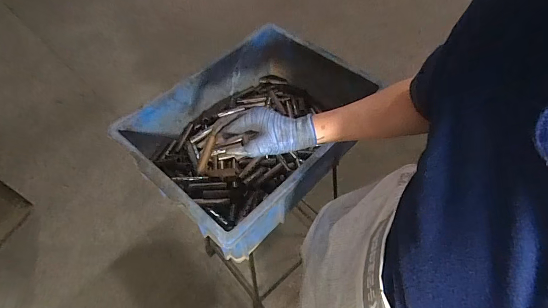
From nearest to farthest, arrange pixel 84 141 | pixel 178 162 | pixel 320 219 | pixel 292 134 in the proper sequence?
1. pixel 292 134
2. pixel 320 219
3. pixel 178 162
4. pixel 84 141

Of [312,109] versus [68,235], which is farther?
[68,235]

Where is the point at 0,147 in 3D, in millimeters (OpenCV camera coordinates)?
(-1512, -37, 1798)

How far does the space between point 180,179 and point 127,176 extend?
1.00 metres

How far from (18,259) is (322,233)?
1.57 meters

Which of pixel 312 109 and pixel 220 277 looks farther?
pixel 220 277

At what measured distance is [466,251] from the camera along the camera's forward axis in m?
0.20

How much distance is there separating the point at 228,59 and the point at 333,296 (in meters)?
0.59

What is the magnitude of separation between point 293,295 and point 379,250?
1.03 meters

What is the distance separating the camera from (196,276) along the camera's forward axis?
1.34 metres

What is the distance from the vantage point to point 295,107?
0.82 meters

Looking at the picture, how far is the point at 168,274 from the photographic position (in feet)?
4.39

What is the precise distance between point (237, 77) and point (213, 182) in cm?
30.9

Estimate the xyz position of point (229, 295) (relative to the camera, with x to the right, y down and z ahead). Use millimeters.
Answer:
(-179, 563, 1297)

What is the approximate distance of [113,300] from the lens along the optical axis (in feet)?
4.17

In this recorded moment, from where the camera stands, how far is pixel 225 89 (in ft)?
2.72

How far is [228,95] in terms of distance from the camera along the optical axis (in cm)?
84.2

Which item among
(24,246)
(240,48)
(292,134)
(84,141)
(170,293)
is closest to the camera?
(292,134)

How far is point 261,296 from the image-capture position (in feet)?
4.20

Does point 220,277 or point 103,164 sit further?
point 103,164

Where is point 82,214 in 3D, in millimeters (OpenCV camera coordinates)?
(-853, 271, 1451)

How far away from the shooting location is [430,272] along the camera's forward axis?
228 mm

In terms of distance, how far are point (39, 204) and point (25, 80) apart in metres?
0.96
